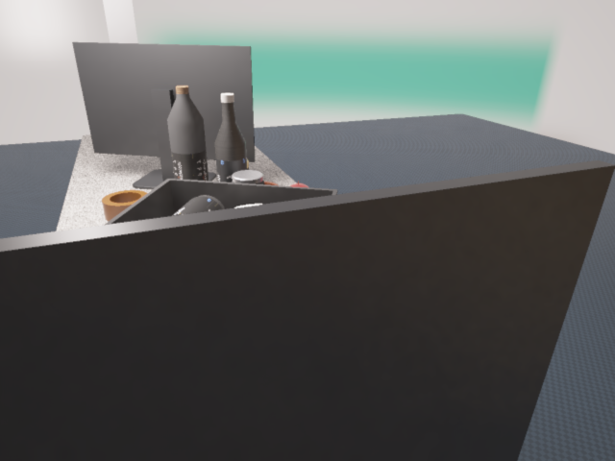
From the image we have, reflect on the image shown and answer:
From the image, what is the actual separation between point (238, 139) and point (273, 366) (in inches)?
29.44

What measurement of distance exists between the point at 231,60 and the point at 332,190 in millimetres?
505

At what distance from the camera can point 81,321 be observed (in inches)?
11.98

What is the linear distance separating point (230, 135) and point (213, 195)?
0.15 meters

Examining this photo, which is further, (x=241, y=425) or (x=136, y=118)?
(x=136, y=118)

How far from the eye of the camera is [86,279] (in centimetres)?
29.3

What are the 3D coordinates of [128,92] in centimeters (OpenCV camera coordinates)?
(-52.0, -40.0, 125.3)

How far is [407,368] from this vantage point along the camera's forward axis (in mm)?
465

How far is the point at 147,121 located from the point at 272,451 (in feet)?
3.60

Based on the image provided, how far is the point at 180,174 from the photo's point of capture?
110.6 cm

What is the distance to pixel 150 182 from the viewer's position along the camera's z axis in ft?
4.31

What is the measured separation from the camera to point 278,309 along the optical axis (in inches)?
14.41

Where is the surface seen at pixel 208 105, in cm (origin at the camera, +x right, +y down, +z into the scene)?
(-28.4, -35.9, 123.4)

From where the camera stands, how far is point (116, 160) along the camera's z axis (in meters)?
1.55

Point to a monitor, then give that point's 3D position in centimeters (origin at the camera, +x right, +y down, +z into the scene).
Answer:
(148, 95), at (-46.0, -39.0, 124.8)

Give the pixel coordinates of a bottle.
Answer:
(187, 138)

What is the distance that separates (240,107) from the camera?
122.3 cm

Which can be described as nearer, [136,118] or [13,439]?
[13,439]

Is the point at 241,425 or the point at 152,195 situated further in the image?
the point at 152,195
